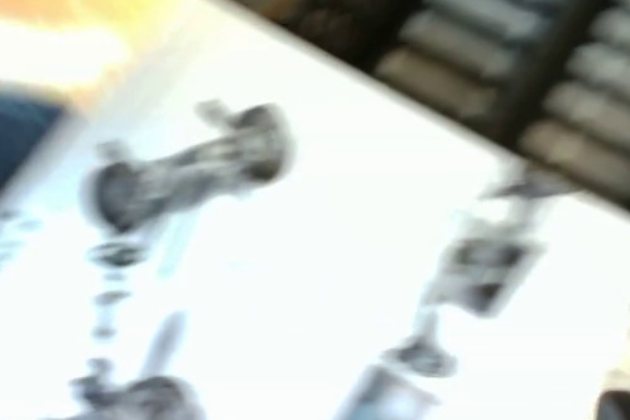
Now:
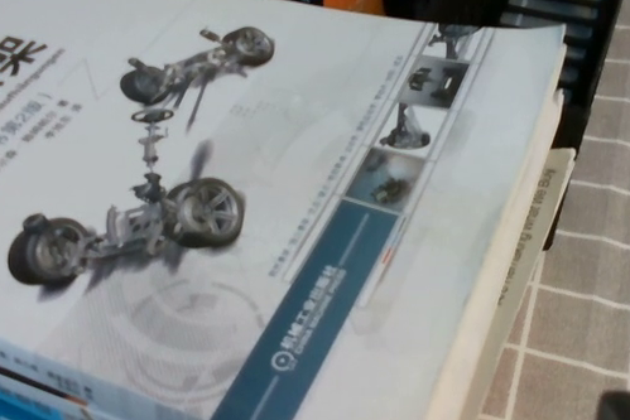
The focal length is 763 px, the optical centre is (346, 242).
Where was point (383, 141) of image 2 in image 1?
[394, 355]
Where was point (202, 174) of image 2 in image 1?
[164, 369]
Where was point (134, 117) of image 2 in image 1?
[92, 255]
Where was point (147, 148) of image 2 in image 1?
[102, 312]
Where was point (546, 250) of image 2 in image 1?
hidden
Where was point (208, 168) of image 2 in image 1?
[173, 359]
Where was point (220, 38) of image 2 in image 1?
[222, 124]
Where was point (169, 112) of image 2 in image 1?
[139, 251]
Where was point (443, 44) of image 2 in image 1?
[505, 204]
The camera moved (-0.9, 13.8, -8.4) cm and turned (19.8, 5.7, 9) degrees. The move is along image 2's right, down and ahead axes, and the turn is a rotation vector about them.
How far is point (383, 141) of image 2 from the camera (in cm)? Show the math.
Same point in image 1: (394, 355)
Lens distortion: small
With the camera's turn undone = (394, 355) rotated by (-19.8, -5.7, -9) degrees = (360, 646)
Parallax in y = 646 - 141 = 505 px
Pixels from centre = 646 - 242 = 404 px
Depth = (focal length * move down - pixels from centre * move ahead) / parallax = (763 * 13.8 - 404 * (-8.4)) / 505 = (10529.4 - (-3393.6)) / 505 = 13923 / 505 = 27.6 cm
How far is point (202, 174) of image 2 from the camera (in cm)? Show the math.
Same point in image 1: (164, 369)
Lens distortion: small
With the camera's turn undone = (164, 369) rotated by (-19.8, -5.7, -9) degrees = (99, 718)
Parallax in y = 718 - 174 = 544 px
Pixels from centre = 718 - 242 = 476 px
Depth = (focal length * move down - pixels from centre * move ahead) / parallax = (763 * 13.8 - 476 * (-8.4)) / 544 = (10529.4 - (-3998.4)) / 544 = 14527.8 / 544 = 26.7 cm
